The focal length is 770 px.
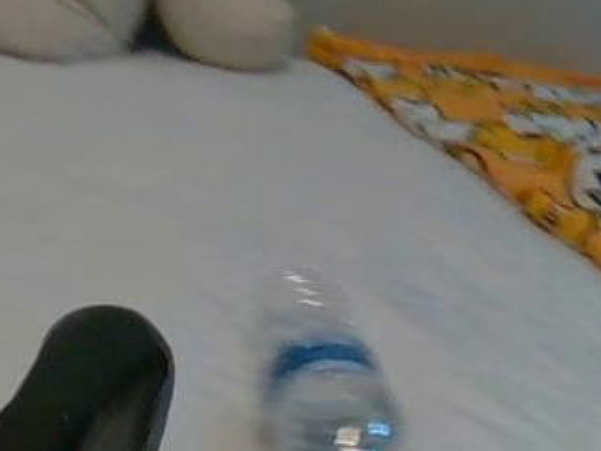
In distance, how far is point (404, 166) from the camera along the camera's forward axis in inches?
34.10

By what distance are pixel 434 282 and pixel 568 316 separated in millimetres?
105

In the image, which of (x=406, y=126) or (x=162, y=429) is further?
(x=406, y=126)

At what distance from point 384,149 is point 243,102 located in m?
0.20

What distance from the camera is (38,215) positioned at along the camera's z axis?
0.61 meters

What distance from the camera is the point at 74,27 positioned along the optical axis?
1.07 meters

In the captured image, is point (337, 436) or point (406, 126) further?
point (406, 126)

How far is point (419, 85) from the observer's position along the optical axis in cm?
119.1

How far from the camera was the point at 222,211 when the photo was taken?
2.177 feet

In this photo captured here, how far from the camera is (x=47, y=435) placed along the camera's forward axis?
0.07m

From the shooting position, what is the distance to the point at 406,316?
53.8 cm

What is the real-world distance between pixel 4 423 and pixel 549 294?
0.58 m

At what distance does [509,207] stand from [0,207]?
485mm

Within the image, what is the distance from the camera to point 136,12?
3.734 ft

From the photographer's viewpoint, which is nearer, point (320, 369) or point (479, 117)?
point (320, 369)

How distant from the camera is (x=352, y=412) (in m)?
0.34

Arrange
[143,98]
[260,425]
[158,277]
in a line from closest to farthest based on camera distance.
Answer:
[260,425], [158,277], [143,98]

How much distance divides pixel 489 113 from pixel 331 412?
82.2 centimetres

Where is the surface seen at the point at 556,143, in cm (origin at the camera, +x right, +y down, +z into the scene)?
(32.6, -10.2, 97.4)

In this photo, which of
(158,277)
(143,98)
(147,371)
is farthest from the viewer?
(143,98)

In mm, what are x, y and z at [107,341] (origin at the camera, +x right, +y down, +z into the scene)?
(-23, 14, 92)

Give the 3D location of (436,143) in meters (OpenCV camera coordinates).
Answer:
(0.169, -0.099, 0.952)

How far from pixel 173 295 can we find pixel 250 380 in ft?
0.35
